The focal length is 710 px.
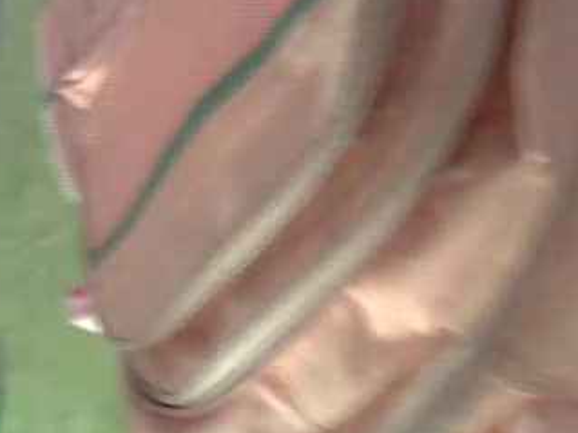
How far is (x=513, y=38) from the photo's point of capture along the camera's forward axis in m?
0.190

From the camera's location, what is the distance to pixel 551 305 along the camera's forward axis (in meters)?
0.200

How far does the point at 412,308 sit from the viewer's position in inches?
8.32

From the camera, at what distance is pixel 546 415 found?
0.207 m

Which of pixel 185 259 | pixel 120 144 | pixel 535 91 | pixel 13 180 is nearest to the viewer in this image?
pixel 535 91

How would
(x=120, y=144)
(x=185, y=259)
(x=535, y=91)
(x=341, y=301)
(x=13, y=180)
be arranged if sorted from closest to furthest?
(x=535, y=91), (x=341, y=301), (x=185, y=259), (x=120, y=144), (x=13, y=180)

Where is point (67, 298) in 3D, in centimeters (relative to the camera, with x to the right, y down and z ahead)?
(-16.2, 5.9, 53.3)

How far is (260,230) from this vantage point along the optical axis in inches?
8.82

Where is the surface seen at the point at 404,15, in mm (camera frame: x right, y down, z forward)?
(33, -58, 197)

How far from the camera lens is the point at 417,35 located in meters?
0.197

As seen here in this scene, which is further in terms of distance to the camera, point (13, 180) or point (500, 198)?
point (13, 180)

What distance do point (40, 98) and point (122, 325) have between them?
1.229ft

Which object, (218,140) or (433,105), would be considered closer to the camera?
(433,105)

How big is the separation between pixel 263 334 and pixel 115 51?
7.76 inches

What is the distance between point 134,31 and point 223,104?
0.112 meters

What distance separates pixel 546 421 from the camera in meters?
0.207

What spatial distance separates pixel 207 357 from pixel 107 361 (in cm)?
25.8

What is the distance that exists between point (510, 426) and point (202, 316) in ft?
0.368

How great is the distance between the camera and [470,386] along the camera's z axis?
8.25 inches

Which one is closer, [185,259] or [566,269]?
[566,269]

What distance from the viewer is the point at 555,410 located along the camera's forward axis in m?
0.207

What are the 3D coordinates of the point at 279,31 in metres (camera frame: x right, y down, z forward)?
(-0.003, -0.060, 0.226)

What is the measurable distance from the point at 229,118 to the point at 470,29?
0.290 ft
